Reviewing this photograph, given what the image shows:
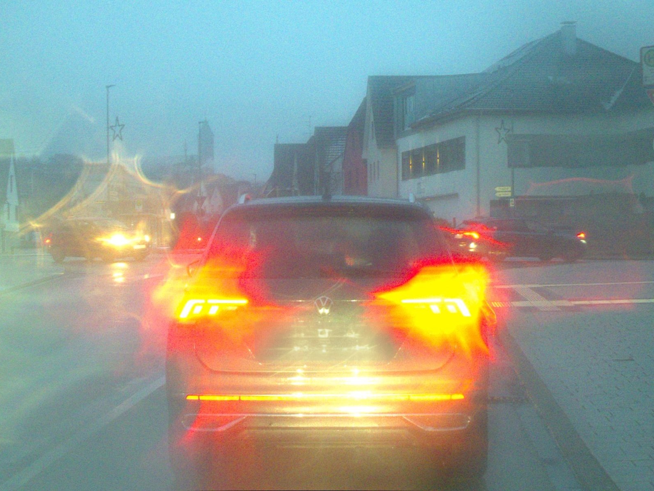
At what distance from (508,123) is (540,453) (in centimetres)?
6462

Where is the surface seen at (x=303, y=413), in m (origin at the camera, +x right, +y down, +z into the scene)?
(-0.12, 0.85, 7.12)

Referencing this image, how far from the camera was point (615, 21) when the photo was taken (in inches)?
1041

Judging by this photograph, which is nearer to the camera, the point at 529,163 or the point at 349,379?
the point at 349,379

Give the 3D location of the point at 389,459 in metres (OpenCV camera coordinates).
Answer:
(0.32, 1.08, 7.12)

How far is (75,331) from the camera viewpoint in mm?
18649

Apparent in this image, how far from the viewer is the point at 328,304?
7214mm

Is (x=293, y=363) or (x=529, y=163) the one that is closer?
(x=293, y=363)

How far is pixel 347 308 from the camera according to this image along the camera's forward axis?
722cm

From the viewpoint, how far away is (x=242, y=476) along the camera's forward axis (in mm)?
7197

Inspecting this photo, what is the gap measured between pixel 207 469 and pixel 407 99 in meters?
2.17

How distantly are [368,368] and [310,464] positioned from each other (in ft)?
1.86

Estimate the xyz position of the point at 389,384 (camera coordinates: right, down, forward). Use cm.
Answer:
(32, 70, 715)

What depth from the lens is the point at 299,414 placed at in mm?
7111

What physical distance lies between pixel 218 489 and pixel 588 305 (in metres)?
15.1

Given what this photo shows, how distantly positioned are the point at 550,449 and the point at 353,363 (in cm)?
256

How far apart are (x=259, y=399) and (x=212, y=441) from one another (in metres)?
0.32

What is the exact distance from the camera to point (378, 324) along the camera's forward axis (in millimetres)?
7237

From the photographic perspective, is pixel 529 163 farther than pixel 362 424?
Yes

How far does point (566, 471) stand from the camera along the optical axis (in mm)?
8588

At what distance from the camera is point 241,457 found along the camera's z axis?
7.16 m
